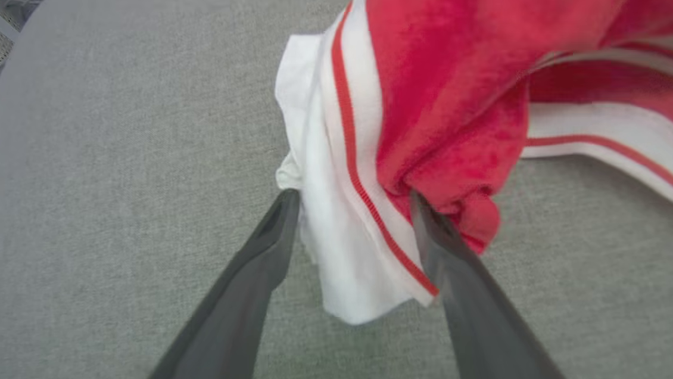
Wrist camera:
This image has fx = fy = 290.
What's the as-the-crow-flies distance from the surface at (243, 30) to the surface at (615, 250)? Answer in centimetres.
19.6 cm
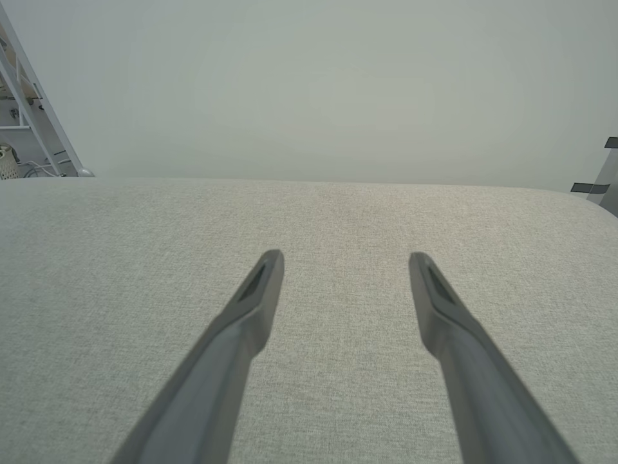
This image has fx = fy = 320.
What's the as-the-crow-flies distance from the surface at (415, 238) to the surface at (362, 341)? Answer in centimetres.
14.5 cm
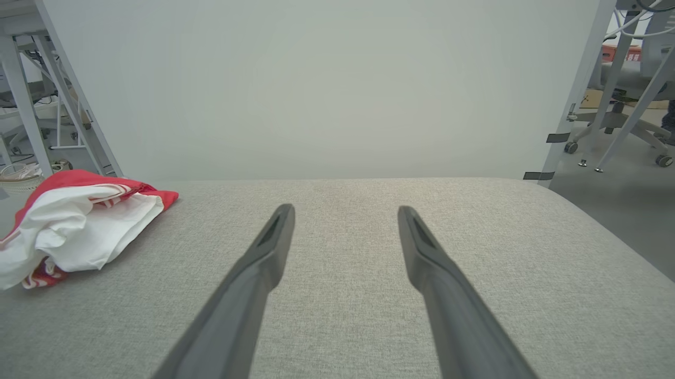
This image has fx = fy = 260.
What's the as-the-crow-flies distance from the surface at (151, 173) to the surface at (359, 238)? Answer in centimetres.
75.1 cm
